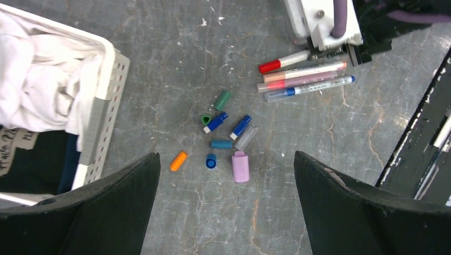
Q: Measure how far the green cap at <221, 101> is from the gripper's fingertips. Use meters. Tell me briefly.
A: 0.191 meters.
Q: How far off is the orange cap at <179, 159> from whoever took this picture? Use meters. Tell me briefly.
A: Approximately 0.343 meters.
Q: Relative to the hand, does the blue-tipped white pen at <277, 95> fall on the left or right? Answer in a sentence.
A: The answer is right.
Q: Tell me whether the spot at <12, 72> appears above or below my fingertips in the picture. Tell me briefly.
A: In the picture, the spot at <12, 72> is above the fingertips.
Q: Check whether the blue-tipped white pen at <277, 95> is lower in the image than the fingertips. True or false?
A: False.
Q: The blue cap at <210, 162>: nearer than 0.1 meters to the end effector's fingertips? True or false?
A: False.
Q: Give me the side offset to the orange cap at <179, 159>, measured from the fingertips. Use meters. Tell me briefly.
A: Something like 0.071 meters to the left.
